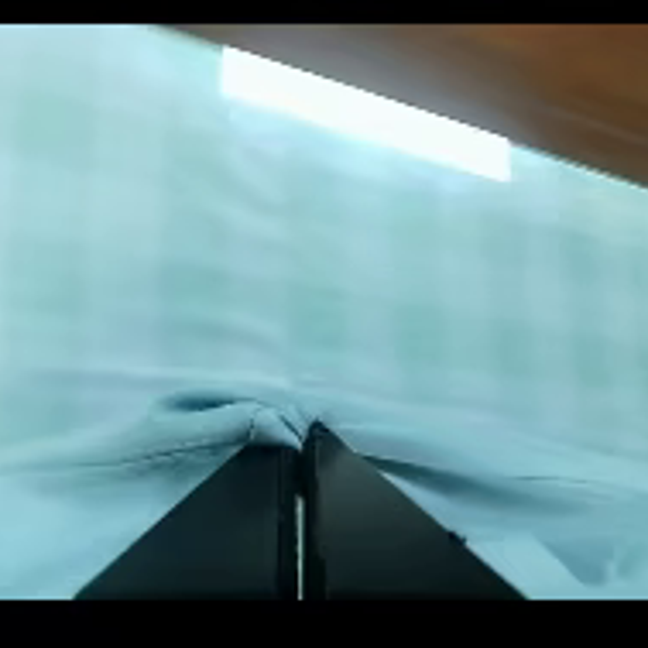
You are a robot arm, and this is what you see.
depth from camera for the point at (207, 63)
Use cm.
47.7 cm.
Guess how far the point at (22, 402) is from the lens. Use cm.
37.5 cm.
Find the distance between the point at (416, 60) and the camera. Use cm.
55.6 cm.
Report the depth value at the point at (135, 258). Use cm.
42.5 cm.
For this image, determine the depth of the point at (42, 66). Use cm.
42.4 cm.
